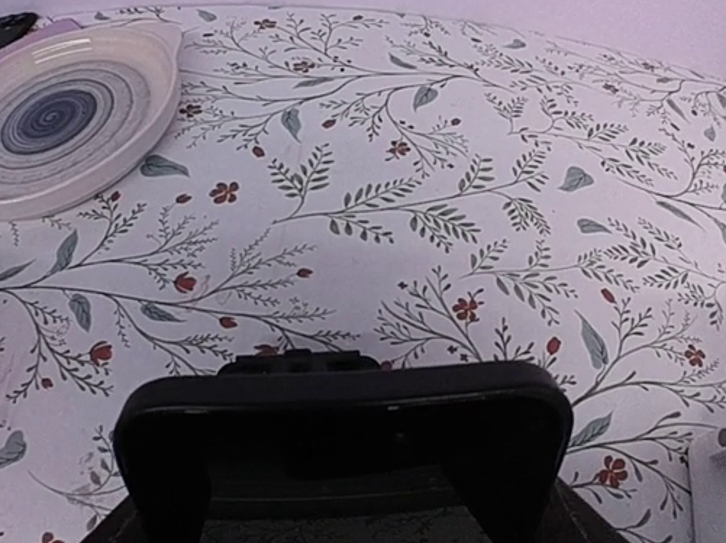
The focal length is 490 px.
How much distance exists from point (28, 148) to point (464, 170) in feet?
0.904

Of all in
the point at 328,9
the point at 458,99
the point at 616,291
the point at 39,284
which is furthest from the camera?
the point at 328,9

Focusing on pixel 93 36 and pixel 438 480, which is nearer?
pixel 438 480

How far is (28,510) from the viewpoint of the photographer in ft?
0.516

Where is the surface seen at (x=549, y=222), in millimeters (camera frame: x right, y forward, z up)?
(109, 273, 28)

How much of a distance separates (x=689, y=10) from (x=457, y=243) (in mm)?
384

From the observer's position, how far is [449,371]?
0.227 ft

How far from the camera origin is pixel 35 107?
277 mm

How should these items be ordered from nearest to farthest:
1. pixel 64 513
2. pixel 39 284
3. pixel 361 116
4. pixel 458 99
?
pixel 64 513 → pixel 39 284 → pixel 361 116 → pixel 458 99

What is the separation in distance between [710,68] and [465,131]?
359 millimetres

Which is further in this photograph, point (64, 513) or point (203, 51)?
point (203, 51)

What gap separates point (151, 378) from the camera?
199mm

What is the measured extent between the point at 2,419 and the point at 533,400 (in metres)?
0.224

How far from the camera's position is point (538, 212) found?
0.276m

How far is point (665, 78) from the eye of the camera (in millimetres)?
400

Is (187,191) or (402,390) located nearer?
(402,390)

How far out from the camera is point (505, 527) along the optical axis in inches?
3.01

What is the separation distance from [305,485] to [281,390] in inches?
0.62

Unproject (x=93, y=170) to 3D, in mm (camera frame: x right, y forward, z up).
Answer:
(-141, 228, 52)

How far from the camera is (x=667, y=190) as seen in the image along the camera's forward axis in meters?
0.303

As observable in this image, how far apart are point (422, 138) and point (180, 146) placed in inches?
5.92

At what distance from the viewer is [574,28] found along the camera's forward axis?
40.3 cm

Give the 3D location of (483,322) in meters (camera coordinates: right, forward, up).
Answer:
(0.058, 0.232, -0.024)
